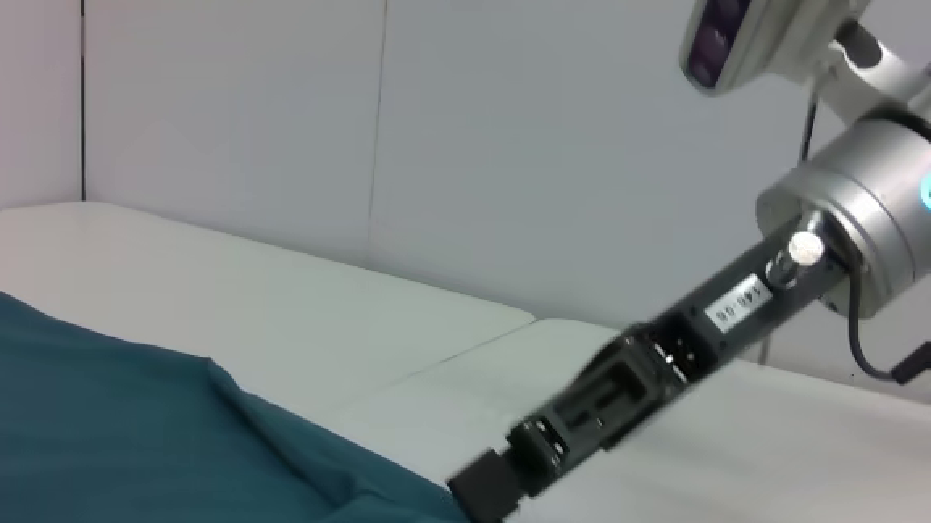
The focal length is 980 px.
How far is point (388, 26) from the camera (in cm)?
91.0
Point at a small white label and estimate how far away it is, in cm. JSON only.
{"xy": [749, 296], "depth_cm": 39.2}
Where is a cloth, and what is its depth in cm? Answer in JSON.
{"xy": [118, 518], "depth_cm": 44.4}
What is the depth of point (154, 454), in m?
0.512
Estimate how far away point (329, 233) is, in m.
0.991
